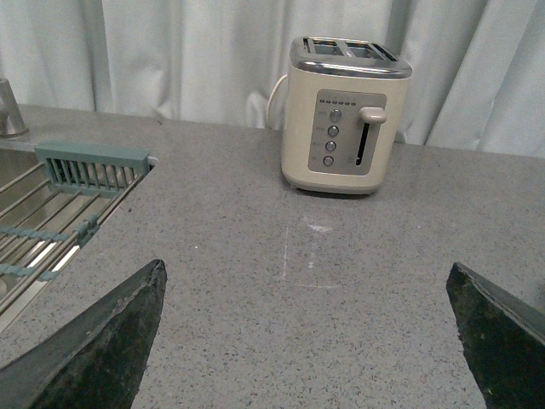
| depth reading for point (461, 221) (centimeters) | 46.7 |
| depth reading for point (322, 333) (centimeters) | 30.2 |
| depth reading for point (392, 367) (centimeters) | 27.8 |
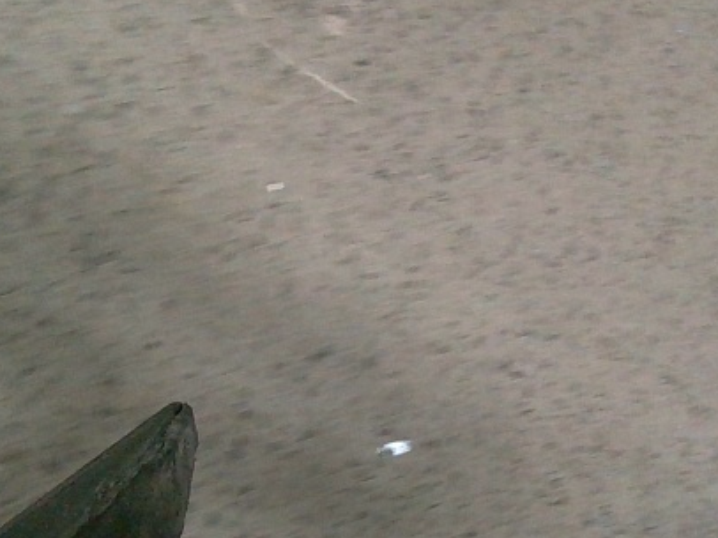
| depth reading for point (540, 207) (centimeters) | 21.2 |
| depth reading for point (483, 503) (centimeters) | 18.2 |
| depth reading for point (207, 429) (centimeters) | 15.6 |
